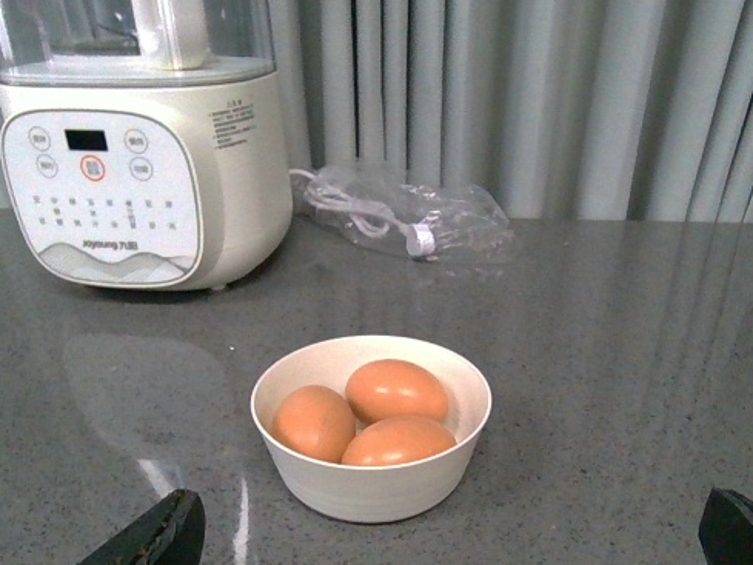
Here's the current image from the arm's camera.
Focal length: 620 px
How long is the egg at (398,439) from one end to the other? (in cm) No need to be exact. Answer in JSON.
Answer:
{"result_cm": 5}
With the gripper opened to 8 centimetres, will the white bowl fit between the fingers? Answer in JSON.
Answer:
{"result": false}
